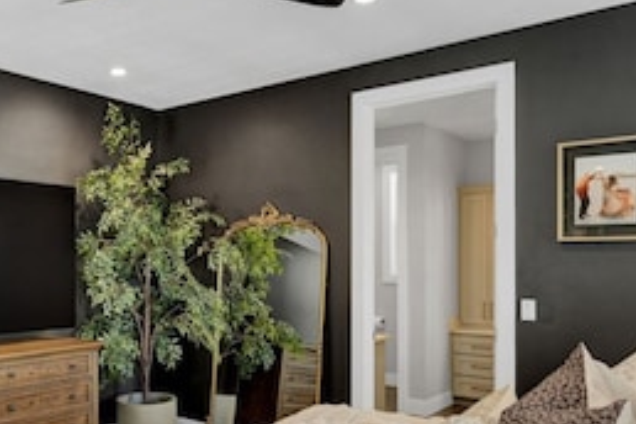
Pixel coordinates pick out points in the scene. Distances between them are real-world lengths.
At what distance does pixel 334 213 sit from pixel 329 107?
674 millimetres

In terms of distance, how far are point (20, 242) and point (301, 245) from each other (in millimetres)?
1792

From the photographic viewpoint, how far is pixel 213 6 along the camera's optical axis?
3.17 meters

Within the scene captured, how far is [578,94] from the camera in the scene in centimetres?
356

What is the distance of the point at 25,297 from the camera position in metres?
3.70

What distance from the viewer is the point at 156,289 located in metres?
4.51

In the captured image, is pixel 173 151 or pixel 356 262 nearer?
pixel 356 262

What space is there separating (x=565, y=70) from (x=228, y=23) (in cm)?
169

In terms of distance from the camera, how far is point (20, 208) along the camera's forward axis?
12.2ft

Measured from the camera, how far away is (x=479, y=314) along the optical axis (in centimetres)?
645

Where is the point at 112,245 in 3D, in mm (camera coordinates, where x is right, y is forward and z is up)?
(-1376, 4203, -225)

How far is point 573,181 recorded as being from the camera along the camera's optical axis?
3535 millimetres

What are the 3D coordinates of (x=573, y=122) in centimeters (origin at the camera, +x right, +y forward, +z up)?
(121, 356, 42)

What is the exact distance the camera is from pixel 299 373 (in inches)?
169

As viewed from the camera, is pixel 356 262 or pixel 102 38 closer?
pixel 102 38

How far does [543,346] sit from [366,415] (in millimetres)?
1354

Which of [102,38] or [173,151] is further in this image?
[173,151]

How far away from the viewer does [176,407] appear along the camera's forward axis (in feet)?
14.4

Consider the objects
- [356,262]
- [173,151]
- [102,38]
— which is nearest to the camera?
[102,38]

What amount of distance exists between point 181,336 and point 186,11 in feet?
8.08

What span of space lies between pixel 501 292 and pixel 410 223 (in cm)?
223

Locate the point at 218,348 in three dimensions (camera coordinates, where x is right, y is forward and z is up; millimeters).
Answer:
(-690, 4331, -925)

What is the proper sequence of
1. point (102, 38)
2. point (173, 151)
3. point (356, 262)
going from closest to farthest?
point (102, 38)
point (356, 262)
point (173, 151)
